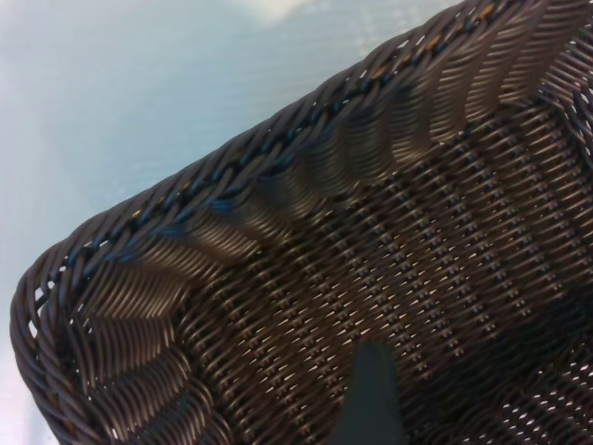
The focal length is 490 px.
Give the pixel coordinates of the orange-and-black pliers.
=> I don't see the orange-and-black pliers anywhere in the frame.
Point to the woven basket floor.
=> (x=452, y=231)
